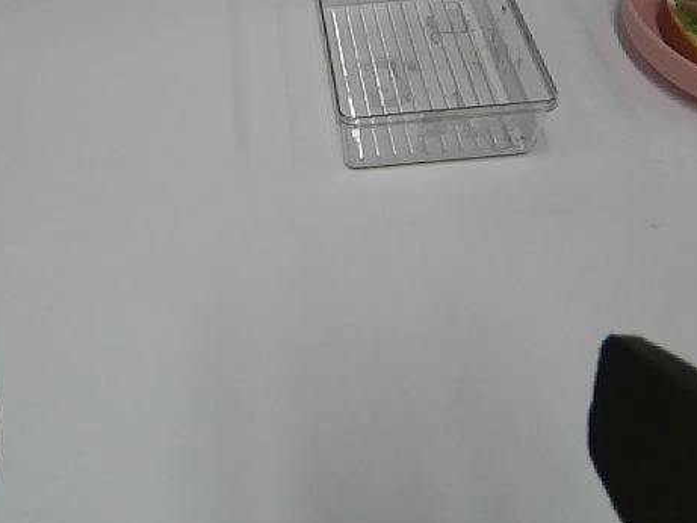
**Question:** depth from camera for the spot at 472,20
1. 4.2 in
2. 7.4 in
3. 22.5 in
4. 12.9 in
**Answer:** 3

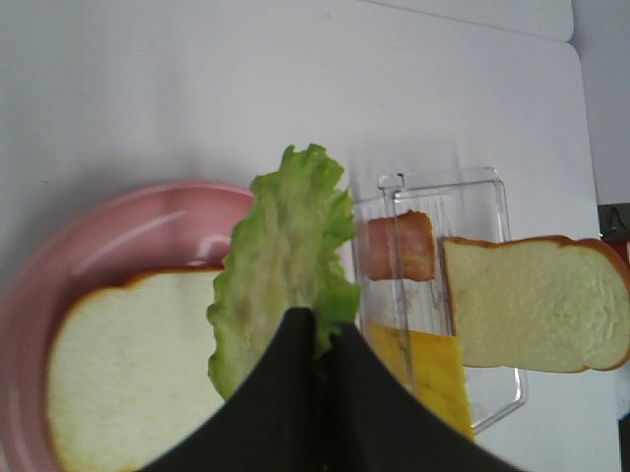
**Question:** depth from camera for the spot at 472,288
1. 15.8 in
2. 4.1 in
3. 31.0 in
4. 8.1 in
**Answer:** 1

